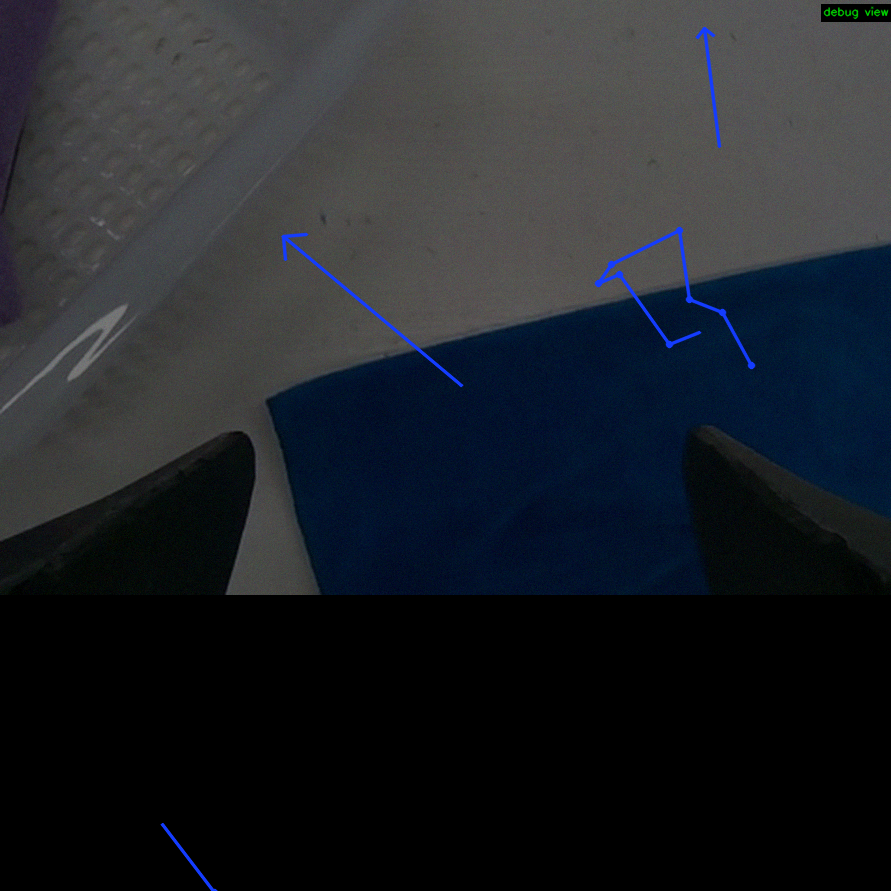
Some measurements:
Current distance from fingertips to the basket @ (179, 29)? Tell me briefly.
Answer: My estimate: 0.24 m.
